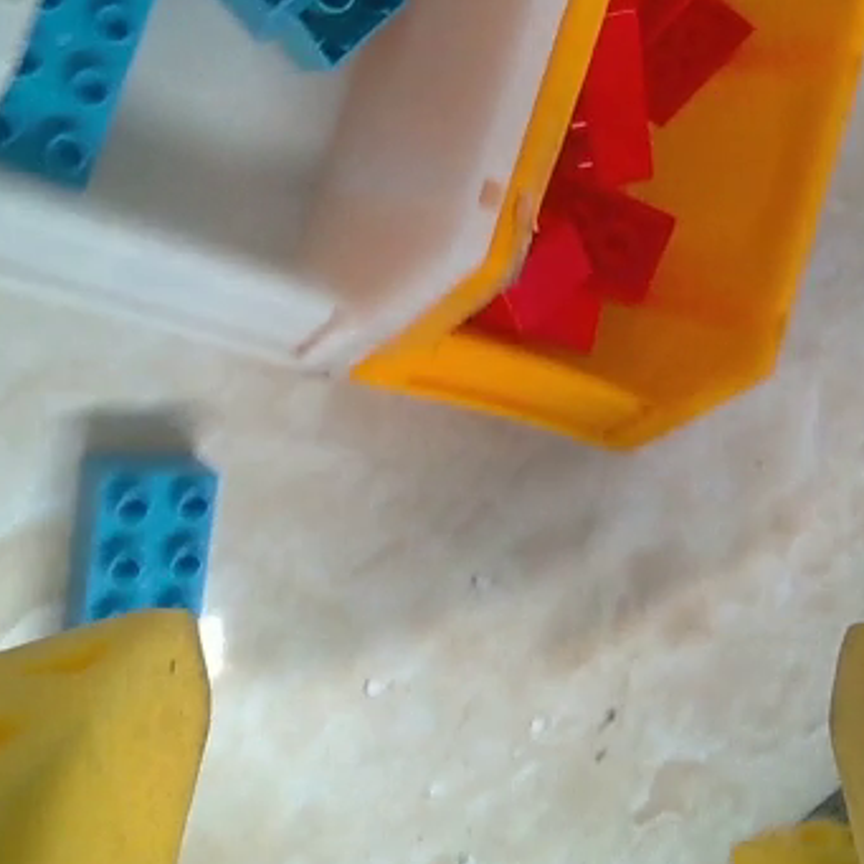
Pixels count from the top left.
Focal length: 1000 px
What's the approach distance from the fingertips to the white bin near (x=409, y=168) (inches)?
About 7 inches.
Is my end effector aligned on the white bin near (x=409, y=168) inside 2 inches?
Yes.
